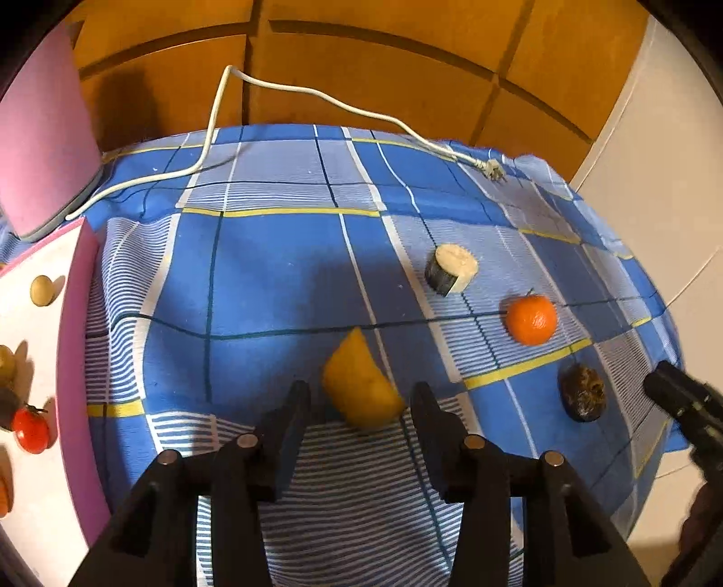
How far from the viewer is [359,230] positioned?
208mm

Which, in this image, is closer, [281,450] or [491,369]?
[281,450]

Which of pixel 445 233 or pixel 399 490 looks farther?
pixel 445 233

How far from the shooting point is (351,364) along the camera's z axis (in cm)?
11.6

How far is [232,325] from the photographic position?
139 mm

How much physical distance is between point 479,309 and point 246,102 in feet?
1.276

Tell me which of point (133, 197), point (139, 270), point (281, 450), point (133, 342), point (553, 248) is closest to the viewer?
point (281, 450)

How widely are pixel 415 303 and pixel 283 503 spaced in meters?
0.140

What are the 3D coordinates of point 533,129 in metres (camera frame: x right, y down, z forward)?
(0.352, -0.374, 0.383)

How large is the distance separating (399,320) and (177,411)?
13.0 cm

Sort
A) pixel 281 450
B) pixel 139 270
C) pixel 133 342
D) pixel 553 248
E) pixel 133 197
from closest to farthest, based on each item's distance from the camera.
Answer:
1. pixel 281 450
2. pixel 133 342
3. pixel 139 270
4. pixel 133 197
5. pixel 553 248

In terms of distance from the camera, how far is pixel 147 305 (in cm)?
11.7

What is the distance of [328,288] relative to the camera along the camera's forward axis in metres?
0.169

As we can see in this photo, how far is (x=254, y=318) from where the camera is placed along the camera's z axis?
5.69 inches

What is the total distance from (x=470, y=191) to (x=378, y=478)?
0.321 metres

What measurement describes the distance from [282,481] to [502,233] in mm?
292

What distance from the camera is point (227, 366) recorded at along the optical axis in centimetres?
12.5

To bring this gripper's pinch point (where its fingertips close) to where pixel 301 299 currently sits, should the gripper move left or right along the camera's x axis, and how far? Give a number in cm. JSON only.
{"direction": "left", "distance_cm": 3.3}

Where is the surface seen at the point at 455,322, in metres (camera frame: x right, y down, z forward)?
(0.064, 0.005, 0.178)

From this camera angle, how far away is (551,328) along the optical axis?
0.160 meters

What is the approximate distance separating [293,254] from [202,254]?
0.062 meters

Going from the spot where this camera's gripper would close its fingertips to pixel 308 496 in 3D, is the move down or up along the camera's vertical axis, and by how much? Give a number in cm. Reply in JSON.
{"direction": "down", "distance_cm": 4.3}

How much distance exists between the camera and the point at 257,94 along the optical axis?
0.272m

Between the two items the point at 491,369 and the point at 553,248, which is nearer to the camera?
the point at 491,369

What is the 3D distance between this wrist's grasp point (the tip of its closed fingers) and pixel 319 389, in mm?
19

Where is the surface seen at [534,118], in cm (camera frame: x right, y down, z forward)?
(34.5, -38.5, 36.0)

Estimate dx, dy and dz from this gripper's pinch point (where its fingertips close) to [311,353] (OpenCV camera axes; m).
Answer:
(-0.024, -0.015, 0.012)
